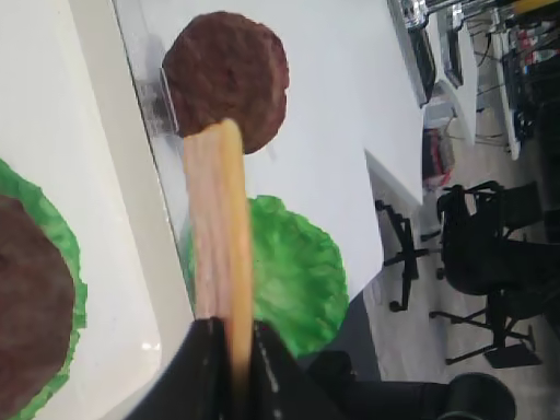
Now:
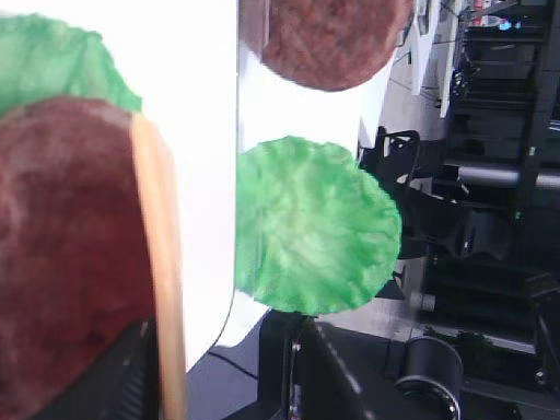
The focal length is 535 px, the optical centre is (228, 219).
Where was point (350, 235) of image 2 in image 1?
[303, 274]
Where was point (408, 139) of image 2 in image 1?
[490, 191]
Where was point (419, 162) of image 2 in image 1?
[509, 211]
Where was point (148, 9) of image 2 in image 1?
[59, 124]
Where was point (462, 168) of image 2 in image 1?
out of view
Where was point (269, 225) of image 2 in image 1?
hidden
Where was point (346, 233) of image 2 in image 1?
[299, 272]
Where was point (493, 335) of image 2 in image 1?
out of view
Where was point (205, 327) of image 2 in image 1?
hidden
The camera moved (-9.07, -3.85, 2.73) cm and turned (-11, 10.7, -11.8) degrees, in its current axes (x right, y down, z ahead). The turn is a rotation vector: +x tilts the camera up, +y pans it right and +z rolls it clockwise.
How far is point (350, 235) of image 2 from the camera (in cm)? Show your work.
Match in image 1: (303, 274)
Lens distortion: small
Corrected for the turn = (303, 274) rotated by (11, -10.7, 11.8) degrees = (201, 175)
Parallax in x = 201 − 350 = -149 px
Pixels from centre = 201 − 228 = -27 px
Depth = (focal length × move right − pixels from centre × move ahead) / parallax = (535 × (-9.07) − (-27) × 2.73) / (-149) = (-4852.45 − (-73.71)) / (-149) = -4778.74 / (-149) = 32.1 cm
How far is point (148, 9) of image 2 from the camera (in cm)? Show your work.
Match in image 1: (59, 124)
Lens distortion: small
Corrected for the turn = (59, 124) rotated by (11, -10.7, 11.8) degrees = (-35, -49)
Parallax in x = -35 − 148 = -183 px
Pixels from centre = -35 − 228 = -263 px
Depth = (focal length × move right − pixels from centre × move ahead) / parallax = (535 × (-9.07) − (-263) × 2.73) / (-183) = (-4852.45 − (-717.99)) / (-183) = -4134.46 / (-183) = 22.6 cm
